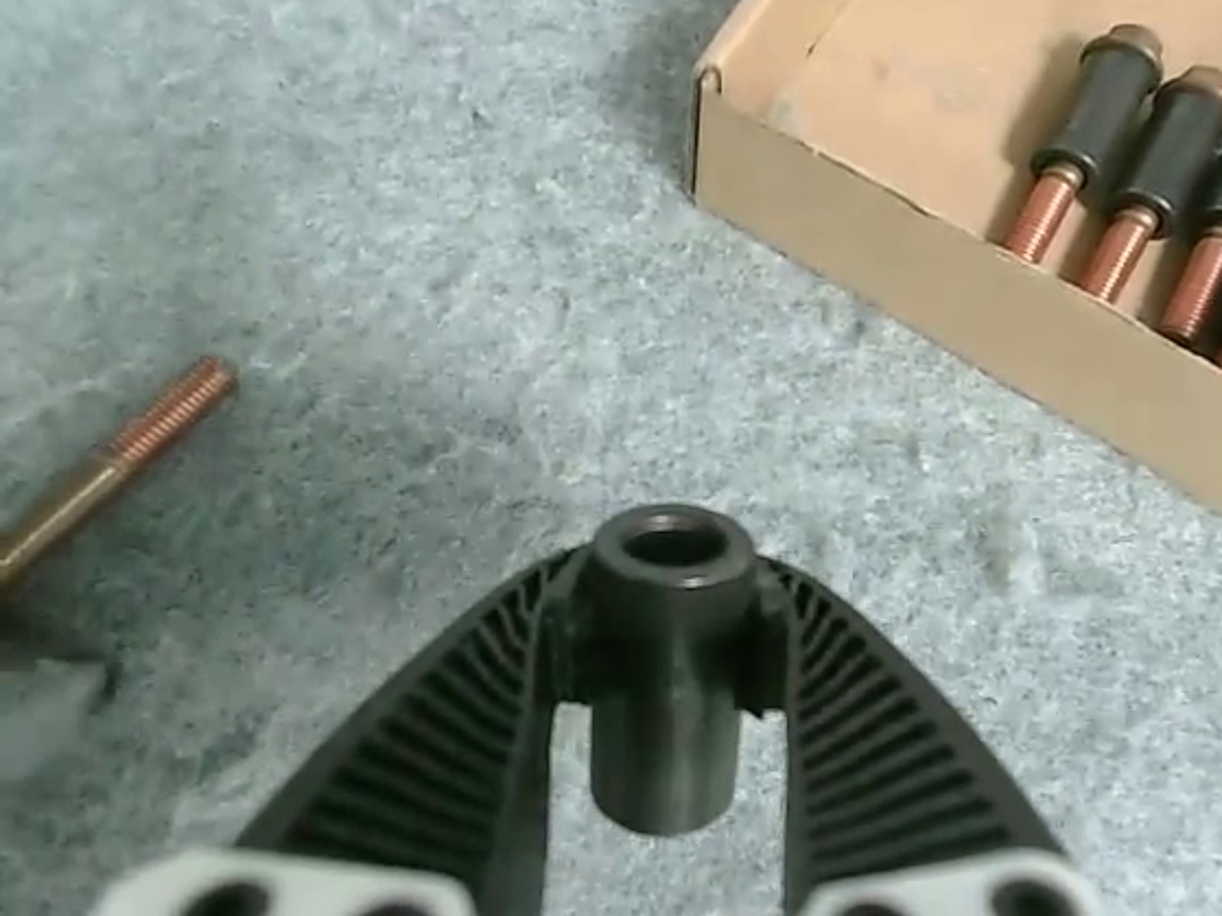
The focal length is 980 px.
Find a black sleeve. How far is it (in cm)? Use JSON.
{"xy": [663, 665], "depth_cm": 11.4}
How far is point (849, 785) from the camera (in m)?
0.088
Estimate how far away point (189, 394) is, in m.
0.211
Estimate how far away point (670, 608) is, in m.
0.111
